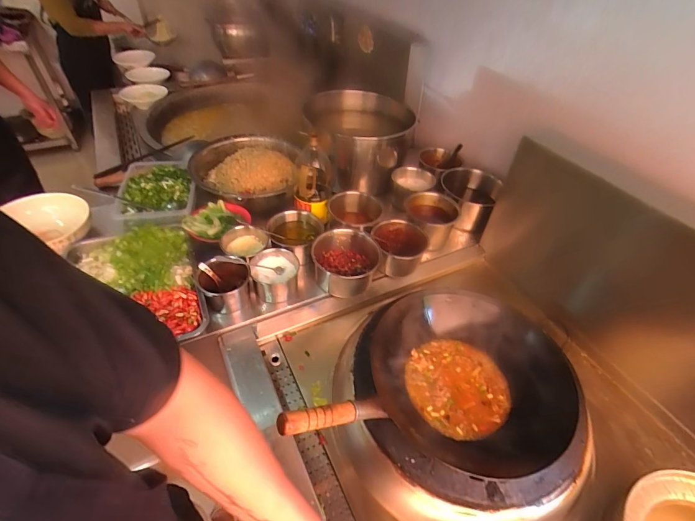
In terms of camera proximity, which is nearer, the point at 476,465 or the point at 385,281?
the point at 476,465

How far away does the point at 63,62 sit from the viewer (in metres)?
2.019

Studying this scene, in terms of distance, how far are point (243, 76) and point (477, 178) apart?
1371 millimetres

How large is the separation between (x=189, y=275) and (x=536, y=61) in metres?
1.077

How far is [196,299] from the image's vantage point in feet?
2.654

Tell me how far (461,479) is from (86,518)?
527mm

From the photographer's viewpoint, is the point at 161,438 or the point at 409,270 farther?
the point at 409,270

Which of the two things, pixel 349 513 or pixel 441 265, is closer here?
pixel 349 513

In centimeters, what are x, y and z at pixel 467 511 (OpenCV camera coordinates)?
(19.3, 40.5, 56.9)

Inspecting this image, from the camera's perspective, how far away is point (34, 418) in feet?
0.608

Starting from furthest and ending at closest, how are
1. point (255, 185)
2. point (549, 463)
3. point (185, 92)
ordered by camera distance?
point (185, 92)
point (255, 185)
point (549, 463)

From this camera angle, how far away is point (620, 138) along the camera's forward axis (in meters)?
1.132

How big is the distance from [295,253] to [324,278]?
0.367ft

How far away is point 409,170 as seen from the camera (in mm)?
1187

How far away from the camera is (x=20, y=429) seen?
17.8cm

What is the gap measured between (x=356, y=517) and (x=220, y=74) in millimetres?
2049

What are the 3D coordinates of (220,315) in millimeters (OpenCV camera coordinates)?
(-300, 130, 836)

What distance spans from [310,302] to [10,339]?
70.3 centimetres

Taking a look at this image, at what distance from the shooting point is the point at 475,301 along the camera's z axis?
0.773 metres

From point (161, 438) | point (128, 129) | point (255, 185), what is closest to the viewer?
point (161, 438)

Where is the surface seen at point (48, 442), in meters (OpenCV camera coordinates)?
(-0.160, 0.098, 0.188)

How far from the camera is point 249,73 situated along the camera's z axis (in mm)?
1766

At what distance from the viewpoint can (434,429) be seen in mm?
675
